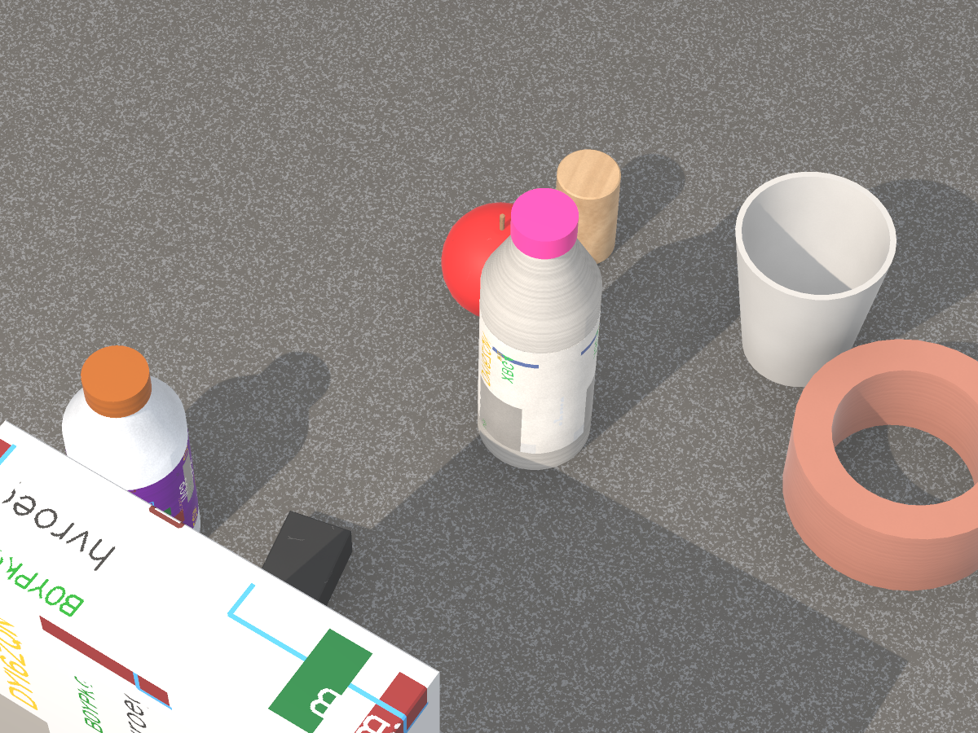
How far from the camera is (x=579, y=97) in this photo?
1445mm

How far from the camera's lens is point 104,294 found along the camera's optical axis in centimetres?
136.7

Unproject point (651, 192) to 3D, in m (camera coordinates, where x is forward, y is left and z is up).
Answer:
(1.409, -0.085, 0.091)

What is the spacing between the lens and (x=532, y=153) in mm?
1423

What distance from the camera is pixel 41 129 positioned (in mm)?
1427

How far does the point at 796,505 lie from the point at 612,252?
0.184 m

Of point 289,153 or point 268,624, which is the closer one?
point 268,624

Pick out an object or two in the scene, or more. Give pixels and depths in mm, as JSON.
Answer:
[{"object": "cylinder", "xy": [592, 198], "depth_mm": 1335}]

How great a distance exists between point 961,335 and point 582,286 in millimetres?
248

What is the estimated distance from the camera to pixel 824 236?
4.362ft

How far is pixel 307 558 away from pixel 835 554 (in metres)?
0.250

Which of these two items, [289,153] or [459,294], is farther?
[289,153]

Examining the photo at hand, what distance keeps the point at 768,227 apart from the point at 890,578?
0.184 meters

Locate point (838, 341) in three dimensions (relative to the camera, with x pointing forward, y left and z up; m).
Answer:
(1.305, -0.170, 0.012)

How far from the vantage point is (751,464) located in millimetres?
1315

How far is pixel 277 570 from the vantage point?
4.113 ft

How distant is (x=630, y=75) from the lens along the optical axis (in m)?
1.455
